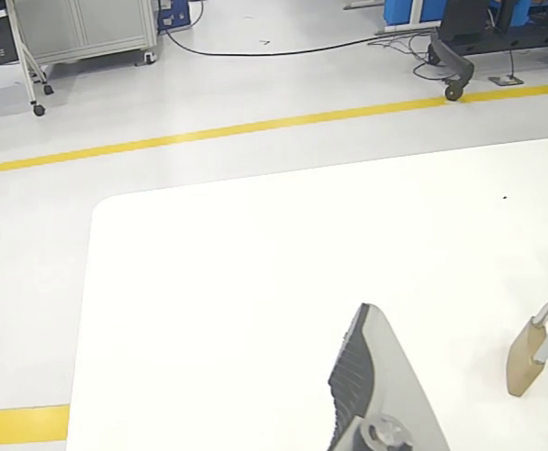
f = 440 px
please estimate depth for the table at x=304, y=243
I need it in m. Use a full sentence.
The depth of the table at x=304, y=243 is 0.442m.

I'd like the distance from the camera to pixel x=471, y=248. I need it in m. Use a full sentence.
Relative to the camera, pixel x=471, y=248 sits at a depth of 0.442m.

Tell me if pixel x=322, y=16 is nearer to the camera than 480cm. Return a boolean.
True

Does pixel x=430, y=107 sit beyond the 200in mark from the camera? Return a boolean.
False

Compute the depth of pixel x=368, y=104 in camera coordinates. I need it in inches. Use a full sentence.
Seen from the camera, pixel x=368, y=104 lies at a depth of 92.2in.

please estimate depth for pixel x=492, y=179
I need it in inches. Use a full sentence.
Pixel x=492, y=179 has a depth from the camera of 20.7in.

